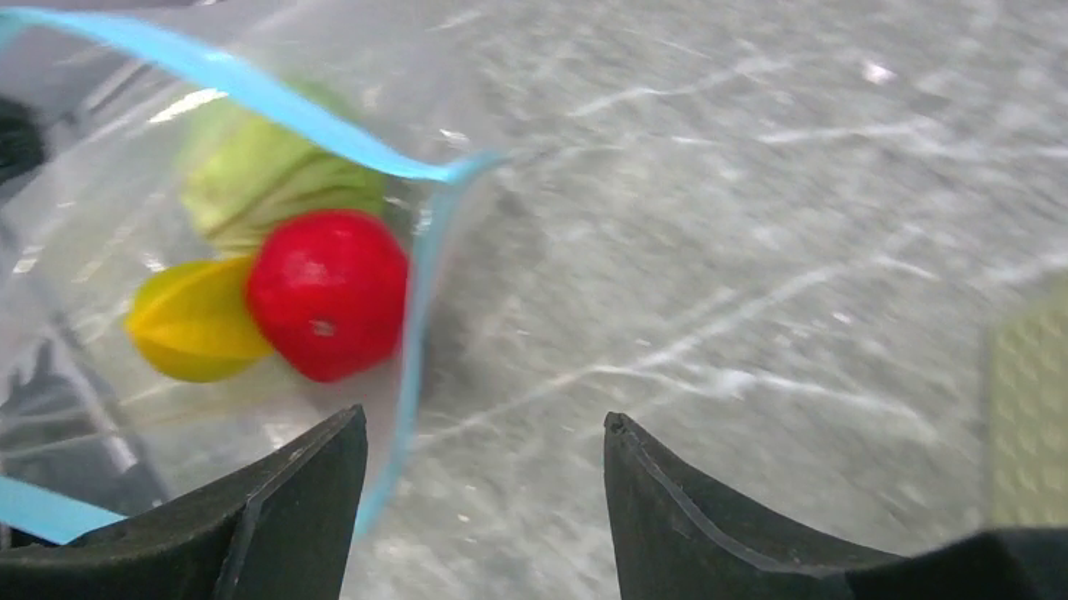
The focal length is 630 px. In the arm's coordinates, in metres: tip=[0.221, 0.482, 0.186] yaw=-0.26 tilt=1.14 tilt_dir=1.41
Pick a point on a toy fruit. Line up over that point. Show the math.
Toy fruit: at (329, 274)
Where the gripper would land: (564, 470)
Offset right in the picture ~ -0.076 m
Offset up in the picture ~ 0.067 m
Picture right, in the arm's axes = (cos(yaw), sin(yaw)) = (cos(-0.26), sin(-0.26)) = (0.966, -0.257)
Picture up, in the arm's axes = (-sin(yaw), cos(yaw)) = (0.257, 0.966)
Move = offset right * picture right + offset up * picture up = -0.076 * (0.966, -0.257) + 0.067 * (0.257, 0.966) = (-0.056, 0.084) m
Goal = tip + move = (0.221, 0.482) + (-0.056, 0.084) = (0.165, 0.566) m
Length of the move = sqrt((-0.056)**2 + 0.084**2) = 0.101 m
Lined up before moving (within 0.02 m)? 0.101 >= 0.02, so no
